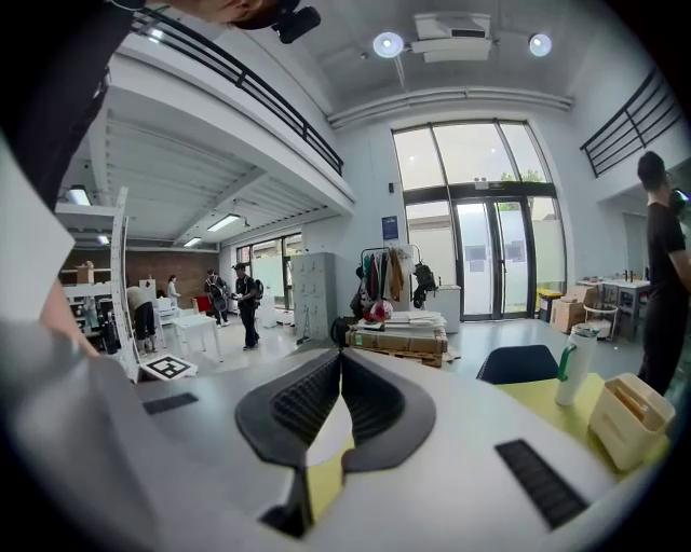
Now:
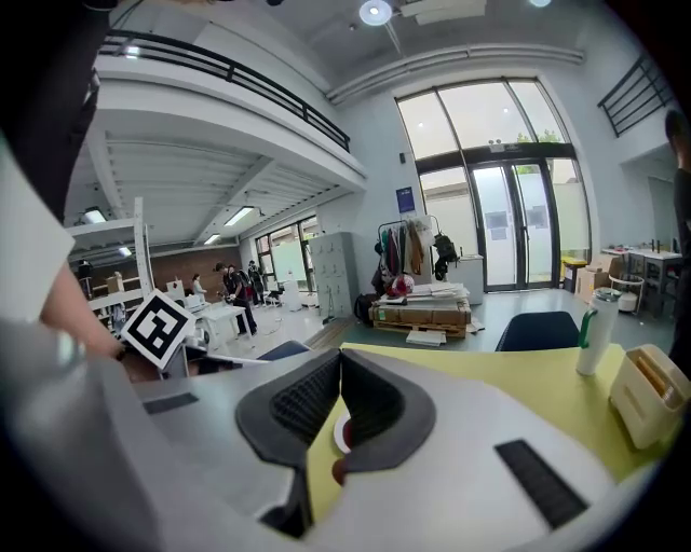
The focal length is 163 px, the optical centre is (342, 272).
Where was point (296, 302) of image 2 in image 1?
[271, 318]
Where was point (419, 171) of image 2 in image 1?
[405, 202]
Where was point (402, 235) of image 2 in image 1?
[384, 261]
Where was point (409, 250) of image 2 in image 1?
[390, 277]
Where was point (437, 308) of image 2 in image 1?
[414, 336]
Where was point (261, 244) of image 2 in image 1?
[242, 254]
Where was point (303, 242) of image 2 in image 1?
[285, 257]
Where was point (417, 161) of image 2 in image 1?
[404, 191]
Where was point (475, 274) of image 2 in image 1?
[452, 303]
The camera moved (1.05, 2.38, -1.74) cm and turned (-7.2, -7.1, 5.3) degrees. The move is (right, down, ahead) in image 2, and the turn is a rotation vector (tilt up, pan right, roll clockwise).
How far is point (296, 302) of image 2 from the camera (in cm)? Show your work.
Match in image 1: (271, 318)
Lens distortion: small
Corrected for the turn = (271, 318) rotated by (7.2, 7.1, -5.3) degrees = (299, 300)
Disparity in x = 299 - 296 = 3 px, too small to triangulate
Estimated depth ≈ 444.4 cm
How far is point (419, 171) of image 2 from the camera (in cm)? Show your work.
Match in image 1: (405, 202)
Lens distortion: too large to triangulate
Estimated depth ≈ 274.9 cm
